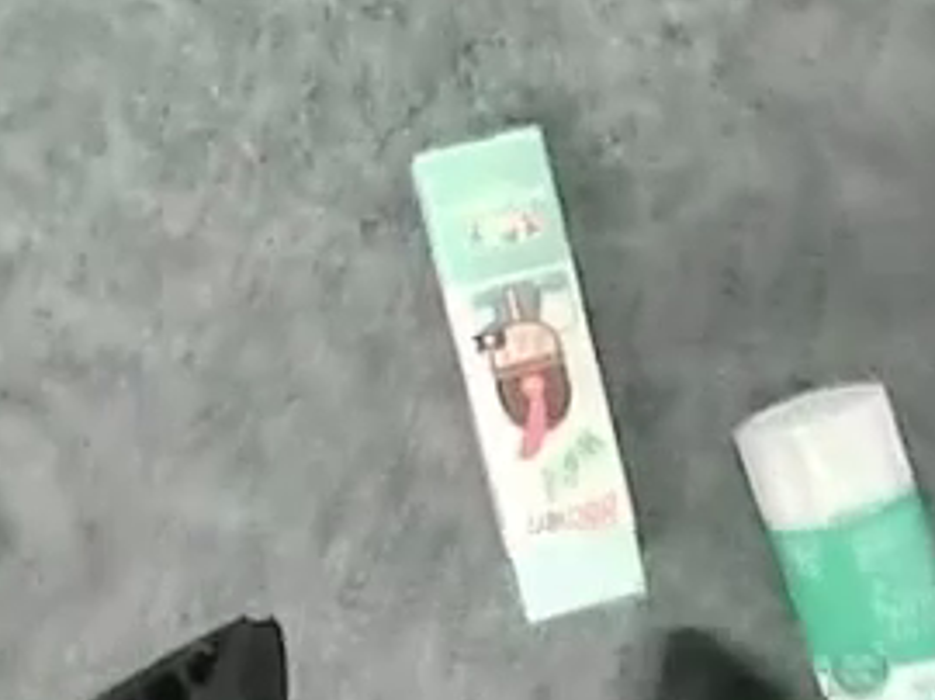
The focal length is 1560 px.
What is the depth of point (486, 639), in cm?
21.2
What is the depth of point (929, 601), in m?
0.200
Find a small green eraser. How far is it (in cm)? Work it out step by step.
Position in the image: (490, 195)
Endpoints: (475, 143), (586, 604)
Apparent size = √((586 − 475)² + (604 − 143)²) = 474 px
True size ≈ 6.0 cm
Distance = focal length × true size / apparent size = 1560 × 6.0 / 474 = 19.7 cm
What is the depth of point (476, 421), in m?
0.196
